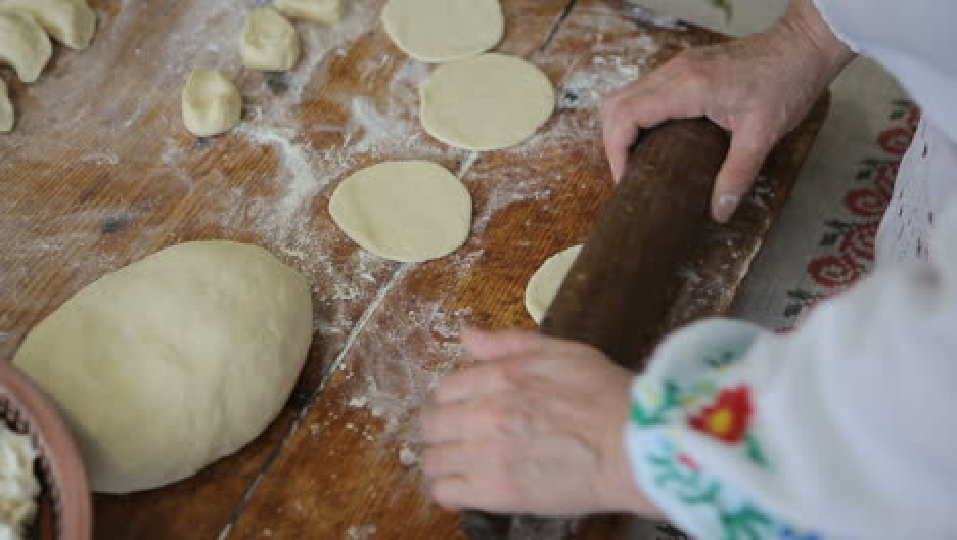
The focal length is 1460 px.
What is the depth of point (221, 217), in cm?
107.2
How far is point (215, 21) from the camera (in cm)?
120.7
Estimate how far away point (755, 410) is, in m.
0.728
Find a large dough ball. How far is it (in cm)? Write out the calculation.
Location: (172, 361)
Edge pixels: (66, 416), (307, 287)
Apparent size = √((307 - 66)² + (416 - 287)²) = 273 px
True size ≈ 17.5 cm
Distance = focal length × true size / apparent size = 1460 × 17.5 / 273 = 93.6 cm
